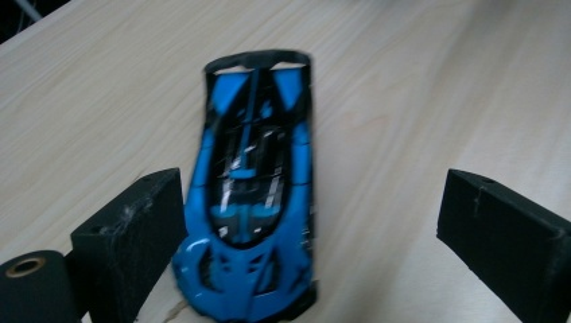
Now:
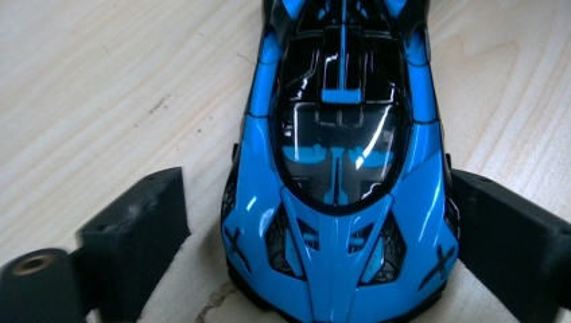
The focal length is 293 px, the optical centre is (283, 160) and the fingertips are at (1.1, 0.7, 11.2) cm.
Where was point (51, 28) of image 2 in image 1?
[62, 121]
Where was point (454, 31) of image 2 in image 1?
[346, 109]
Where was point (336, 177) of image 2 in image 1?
[242, 225]
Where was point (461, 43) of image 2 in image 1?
[350, 117]
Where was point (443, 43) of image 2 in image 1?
[339, 118]
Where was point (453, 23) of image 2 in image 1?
[345, 103]
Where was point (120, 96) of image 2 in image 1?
[111, 171]
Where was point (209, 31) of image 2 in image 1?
[174, 119]
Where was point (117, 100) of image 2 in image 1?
[109, 174]
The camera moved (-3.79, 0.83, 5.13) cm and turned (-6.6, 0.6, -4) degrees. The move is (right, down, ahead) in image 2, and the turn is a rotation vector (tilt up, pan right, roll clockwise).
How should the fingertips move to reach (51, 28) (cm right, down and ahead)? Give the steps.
Match in image 1: (62, 121)
Lens distortion: small
Without the rotation = (62, 121) rotated by (6.6, -0.6, 4) degrees = (56, 69)
Disparity in y = 69 − 28 = 41 px
Pixels from centre = 69 − 160 = -91 px
Depth = (focal length × move down − pixels from centre × move ahead) ÷ disparity = (293 × 0.83 − (-91) × 5.13) ÷ 41 = (243.19 − (-466.83)) ÷ 41 = 710.02 ÷ 41 = 17.3 cm
Right of the camera ≈ -13.9 cm
Down from the camera ≈ -7.9 cm
Offset = (right, down, depth) − fingertips = (-13.9, -7.9, 17.3) − (1.1, 0.7, 11.2) = (-15.0, -8.6, 6.1) cm
Between the fingers? no
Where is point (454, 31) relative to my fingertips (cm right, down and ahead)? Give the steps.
Match in image 1: (346, 109)
Lens distortion: small
Without the rotation = (346, 109) rotated by (6.6, -0.6, 4) degrees = (349, 78)
Disparity in x = 349 − 454 = -105 px
Pixels from centre = 349 − 283 = 66 px
Depth = (focal length × move right − pixels from centre × move ahead) ÷ disparity = (293 × (-3.79) − 66 × 5.13) ÷ (-105) = (-1110.47 − 338.58) ÷ (-105) = -1449.05 ÷ (-105) = 13.8 cm
Right of the camera = (x − centre x) × depth ÷ focal length = (454 − 283) × 13.8 ÷ 293 = 8.1 cm
Down from the camera = (y − centre y) × depth ÷ focal length = (31 − 160) × 13.8 ÷ 293 = -6.1 cm
Offset = (right, down, depth) − fingertips = (8.1, -6.1, 13.8) − (1.1, 0.7, 11.2) = (7.0, -6.8, 2.6) cm
Between the fingers? no
